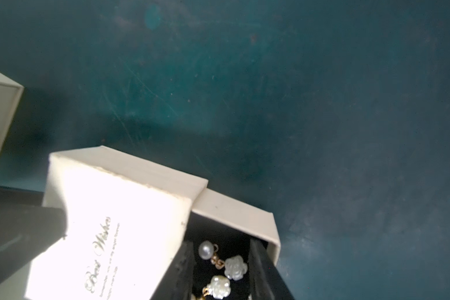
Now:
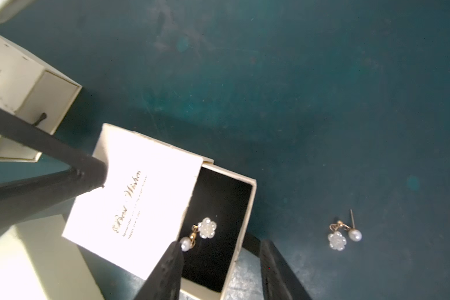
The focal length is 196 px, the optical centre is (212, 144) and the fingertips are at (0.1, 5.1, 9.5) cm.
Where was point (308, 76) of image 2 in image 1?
[330, 60]
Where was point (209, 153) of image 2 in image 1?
[202, 169]
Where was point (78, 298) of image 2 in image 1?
out of view
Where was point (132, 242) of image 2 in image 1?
out of view
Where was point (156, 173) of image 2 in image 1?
[131, 220]
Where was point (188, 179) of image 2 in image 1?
[173, 229]
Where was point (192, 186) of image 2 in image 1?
[180, 237]
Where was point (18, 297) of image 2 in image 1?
out of view
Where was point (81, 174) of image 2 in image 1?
[24, 238]
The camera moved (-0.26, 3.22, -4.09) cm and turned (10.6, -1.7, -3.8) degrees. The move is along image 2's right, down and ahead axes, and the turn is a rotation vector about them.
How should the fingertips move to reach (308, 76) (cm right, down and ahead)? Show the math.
Match in image 1: (330, 60)
Lens distortion: small
Corrected for the turn = (330, 60) rotated by (-10.6, 1.7, 3.8) degrees = (335, 107)
Disparity in y = 107 - 76 = 31 px
Pixels from centre = 107 - 144 = -37 px
Depth = (focal length · move down - pixels from centre · move ahead) / disparity = (196 · 3.22 - (-37) · (-4.09)) / 31 = (631.12 - 151.33) / 31 = 479.79 / 31 = 15.5 cm
Right of the camera ≈ 7.6 cm
Down from the camera ≈ -5.0 cm
From the fingertips = (right, down, depth) - fingertips = (7.6, -5.0, 15.5) - (0.1, 5.1, 9.5) = (7.5, -10.1, 6.0) cm
Between the fingers? no
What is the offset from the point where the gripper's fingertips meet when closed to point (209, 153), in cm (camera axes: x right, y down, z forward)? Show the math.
Match in image 1: (202, 169)
Lens distortion: small
Corrected for the turn = (202, 169) rotated by (-10.6, 1.7, 3.8) degrees = (205, 207)
Disparity in y = 207 - 153 = 54 px
Pixels from centre = 207 - 144 = 63 px
Depth = (focal length · move down - pixels from centre · move ahead) / disparity = (196 · 3.22 - 63 · (-4.09)) / 54 = (631.12 - (-257.67)) / 54 = 888.79 / 54 = 16.5 cm
Right of the camera = (x - centre x) · depth / focal length = (209 - 212) · 16.5 / 196 = -0.3 cm
Down from the camera = (y - centre y) · depth / focal length = (153 - 144) · 16.5 / 196 = 0.8 cm
From the fingertips = (right, down, depth) - fingertips = (-0.3, 0.8, 16.5) - (0.1, 5.1, 9.5) = (-0.4, -4.3, 7.0) cm
Between the fingers? no
